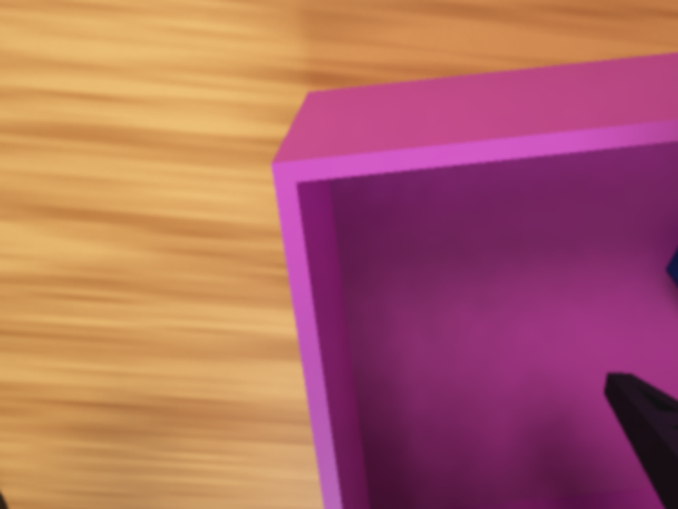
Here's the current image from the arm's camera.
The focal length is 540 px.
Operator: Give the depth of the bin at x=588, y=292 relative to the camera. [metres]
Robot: The bin at x=588, y=292 sits about 0.140 metres away.
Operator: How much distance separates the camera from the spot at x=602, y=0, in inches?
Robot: I'd say 4.4 inches.
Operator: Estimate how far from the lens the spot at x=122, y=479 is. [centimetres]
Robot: 17.0 centimetres from the camera.
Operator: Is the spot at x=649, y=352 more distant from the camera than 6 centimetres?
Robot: Yes
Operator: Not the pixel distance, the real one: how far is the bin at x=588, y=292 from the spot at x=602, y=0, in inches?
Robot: 2.9 inches or so.
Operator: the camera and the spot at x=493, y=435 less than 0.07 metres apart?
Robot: No
